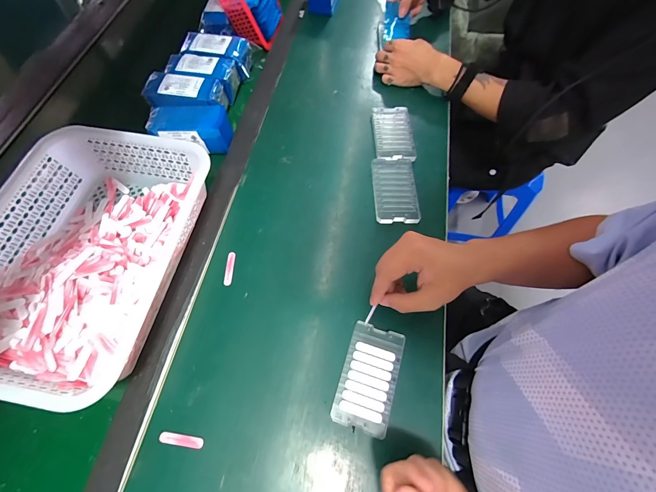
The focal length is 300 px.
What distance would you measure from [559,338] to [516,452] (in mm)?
112

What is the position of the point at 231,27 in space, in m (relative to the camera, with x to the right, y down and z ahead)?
(-0.208, -0.470, 0.656)

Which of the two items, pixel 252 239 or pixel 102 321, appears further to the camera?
pixel 252 239

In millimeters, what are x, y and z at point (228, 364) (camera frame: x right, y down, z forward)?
(-128, 153, 393)

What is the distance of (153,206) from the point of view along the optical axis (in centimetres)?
48.1

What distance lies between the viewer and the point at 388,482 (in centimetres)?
27.6

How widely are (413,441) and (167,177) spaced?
52.6 centimetres

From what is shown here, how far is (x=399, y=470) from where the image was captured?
0.275 metres

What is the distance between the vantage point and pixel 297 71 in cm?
64.1

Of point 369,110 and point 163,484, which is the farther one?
point 369,110

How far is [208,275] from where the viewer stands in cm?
44.3

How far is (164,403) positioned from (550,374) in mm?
417

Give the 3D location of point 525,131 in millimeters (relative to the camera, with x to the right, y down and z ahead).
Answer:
(353, -205, 546)

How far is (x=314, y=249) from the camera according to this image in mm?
468

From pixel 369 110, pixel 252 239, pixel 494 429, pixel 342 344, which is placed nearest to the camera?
pixel 494 429

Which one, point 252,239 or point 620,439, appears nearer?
point 620,439

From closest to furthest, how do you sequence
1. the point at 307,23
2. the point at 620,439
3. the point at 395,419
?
the point at 620,439 → the point at 395,419 → the point at 307,23

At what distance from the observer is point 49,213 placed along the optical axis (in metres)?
0.471

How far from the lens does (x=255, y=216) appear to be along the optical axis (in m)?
0.490

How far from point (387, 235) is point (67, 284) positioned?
1.420 ft

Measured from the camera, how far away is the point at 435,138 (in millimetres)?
567

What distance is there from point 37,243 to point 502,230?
47.18 inches

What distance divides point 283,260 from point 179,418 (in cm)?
23.6
